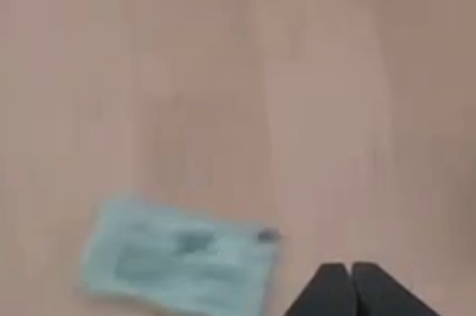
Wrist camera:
I'm curious how long the small green-and-white paper sweetener packet at (172, 258) is. (Unit: inches) Tell me briefly.
The longest visible dimension of the small green-and-white paper sweetener packet at (172, 258) is 2.4 in.

What does the small green-and-white paper sweetener packet at (172, 258) measure across (inches)? Tell me briefly.
The small green-and-white paper sweetener packet at (172, 258) measures 1.3 in across.

I want to know how far the small green-and-white paper sweetener packet at (172, 258) is from the camera. (Unit: inches) Tell me briefly.
From the lens, the small green-and-white paper sweetener packet at (172, 258) is about 8.7 in away.

